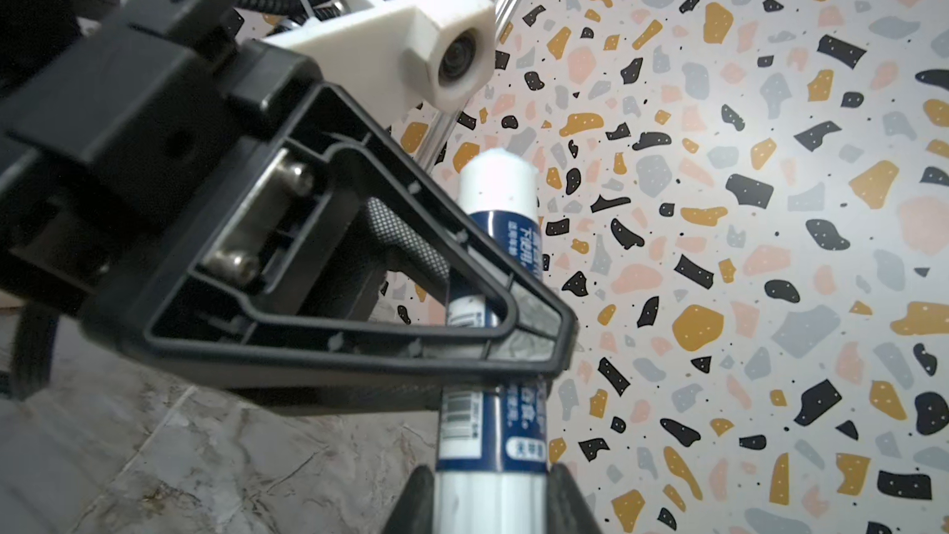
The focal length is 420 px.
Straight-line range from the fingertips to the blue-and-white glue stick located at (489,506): 13 mm.
